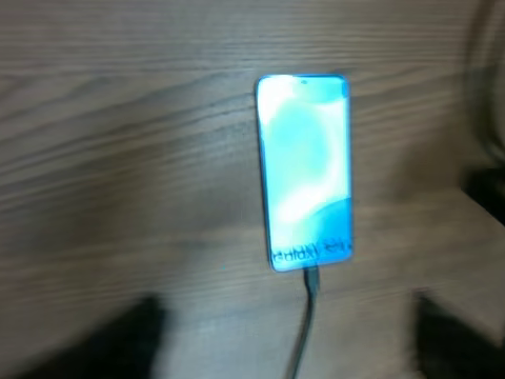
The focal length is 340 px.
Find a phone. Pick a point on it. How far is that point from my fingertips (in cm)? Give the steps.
Where the fingertips would meet: pixel (289, 311), depth ≈ 9.5 cm
Phone: pixel (303, 100), depth ≈ 27.1 cm
Ahead = object depth − fingertip depth = 27.1 − 9.5 = 17.6 cm
Right of the fingertips ≈ 0.9 cm
Down from the fingertips ≈ -10.5 cm
Total distance = √(ahead² + right² + down²) = √(17.6² + 0.9² + (-10.5)²) = 20.5 cm
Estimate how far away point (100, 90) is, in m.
0.237
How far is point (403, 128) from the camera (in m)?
0.312
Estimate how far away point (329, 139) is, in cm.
28.2
